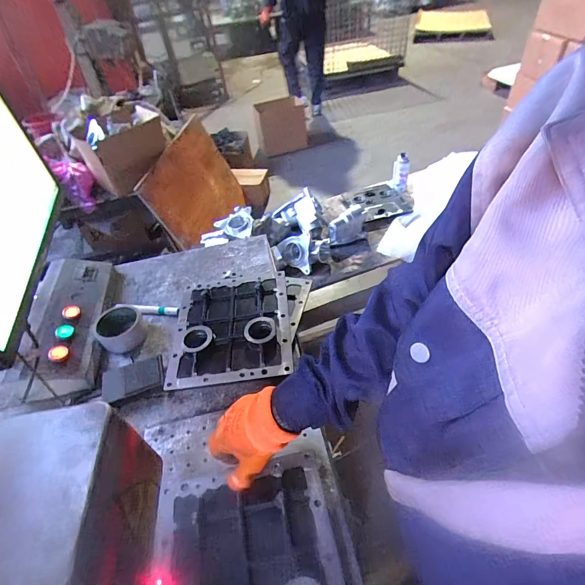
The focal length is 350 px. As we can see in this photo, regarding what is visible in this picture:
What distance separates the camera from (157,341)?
2.226ft

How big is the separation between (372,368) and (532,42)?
2.10 m

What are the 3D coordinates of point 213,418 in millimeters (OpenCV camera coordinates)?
(-125, 199, 557)

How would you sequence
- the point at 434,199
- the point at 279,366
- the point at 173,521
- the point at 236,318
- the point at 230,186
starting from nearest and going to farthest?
the point at 173,521 → the point at 279,366 → the point at 236,318 → the point at 434,199 → the point at 230,186

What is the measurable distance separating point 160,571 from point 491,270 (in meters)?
0.48

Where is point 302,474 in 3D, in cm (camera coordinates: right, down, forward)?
(1.4, 24.2, 47.1)

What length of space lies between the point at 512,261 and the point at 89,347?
0.69 metres

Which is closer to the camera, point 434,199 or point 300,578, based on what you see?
point 300,578

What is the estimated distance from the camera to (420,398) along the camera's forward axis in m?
0.24

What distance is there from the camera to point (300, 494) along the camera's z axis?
45.3 cm

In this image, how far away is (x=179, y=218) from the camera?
5.887ft

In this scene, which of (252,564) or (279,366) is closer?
(252,564)

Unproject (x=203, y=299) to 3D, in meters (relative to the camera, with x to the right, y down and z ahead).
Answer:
(-0.174, 0.014, 0.695)

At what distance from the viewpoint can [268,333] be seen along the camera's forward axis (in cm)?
60.7

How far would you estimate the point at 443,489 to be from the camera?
18.4 centimetres

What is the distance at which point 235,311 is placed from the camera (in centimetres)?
65.8

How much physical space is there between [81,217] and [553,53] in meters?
2.43

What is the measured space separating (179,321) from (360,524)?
0.74 m

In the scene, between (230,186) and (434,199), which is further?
(230,186)

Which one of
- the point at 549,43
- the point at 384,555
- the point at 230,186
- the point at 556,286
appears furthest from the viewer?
the point at 230,186

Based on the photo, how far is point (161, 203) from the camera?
167.8 cm

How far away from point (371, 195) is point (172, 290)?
3.126ft

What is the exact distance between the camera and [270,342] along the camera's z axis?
595 mm
